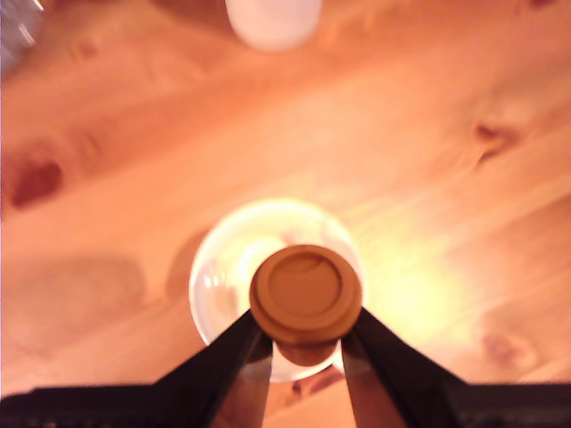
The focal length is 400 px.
[INFO] depth reading for the brown coffee capsule near x=306, y=294: 9 cm.
[INFO] farther item, the point at x=224, y=251 vs the point at x=209, y=71: The point at x=209, y=71.
[INFO] 3D dist the brown coffee capsule near x=306, y=294 to the point at x=535, y=15: 32 cm.
[INFO] viewer distance to the point at x=241, y=263: 25 cm.
